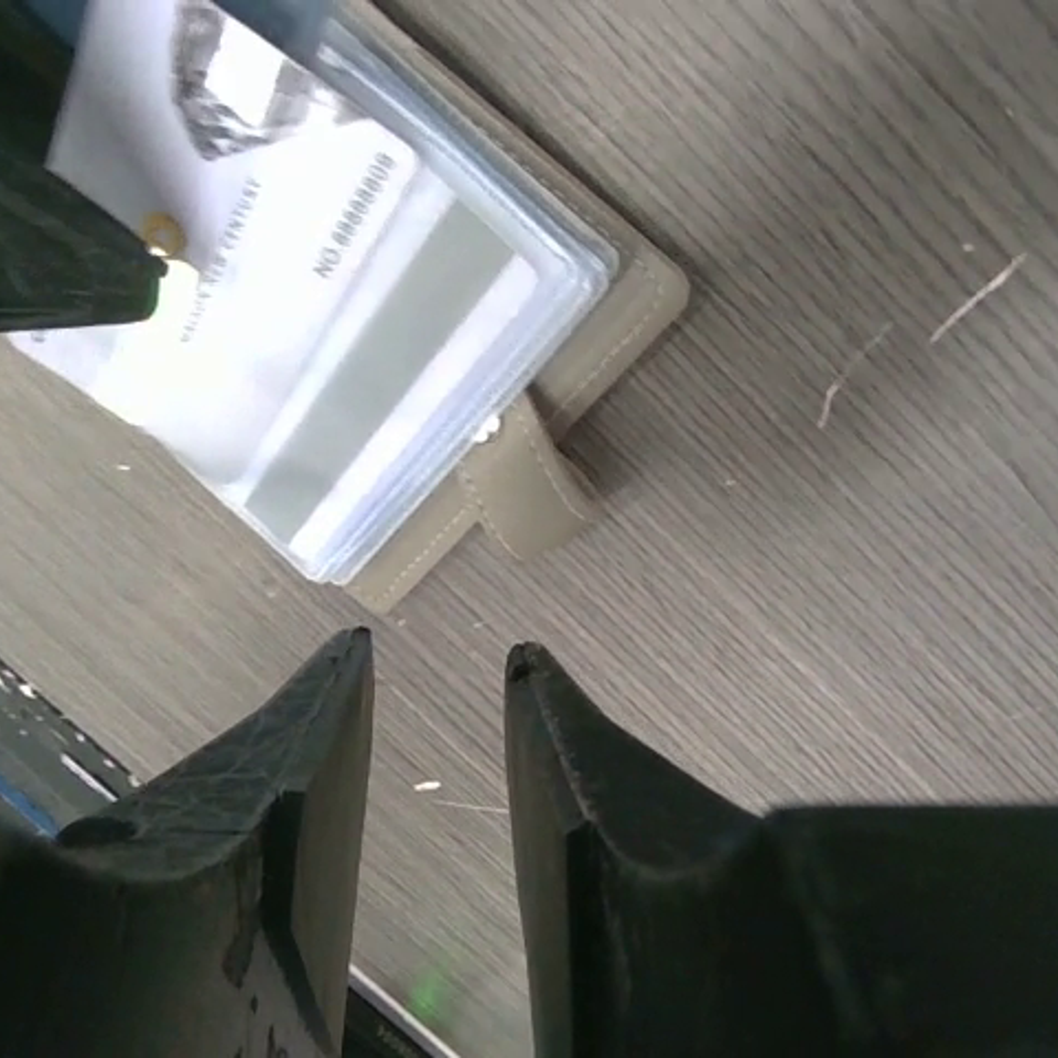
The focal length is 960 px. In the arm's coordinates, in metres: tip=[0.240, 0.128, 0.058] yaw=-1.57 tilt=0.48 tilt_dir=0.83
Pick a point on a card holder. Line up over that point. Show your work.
Card holder: at (514, 490)
Spot straight below the gripper: (513, 530)
Error right in the picture ≈ 0.000 m
Error up in the picture ≈ 0.009 m
Picture right, in the arm's axes = (cos(yaw), sin(yaw)) = (cos(-1.57), sin(-1.57)) = (0.001, -1.000)
Picture up, in the arm's axes = (-sin(yaw), cos(yaw)) = (1.000, 0.001)
Move = error right · picture right + error up · picture up = 0.000 · (0.001, -1.000) + 0.009 · (1.000, 0.001) = (0.009, 0.000) m
Target = tip + move = (0.240, 0.128) + (0.009, 0.000) = (0.249, 0.128) m
Distance to move = √(0.009² + 0.000²) = 0.009 m
Lined up before moving (within 0.02 m)? 0.009 < 0.02, so yes
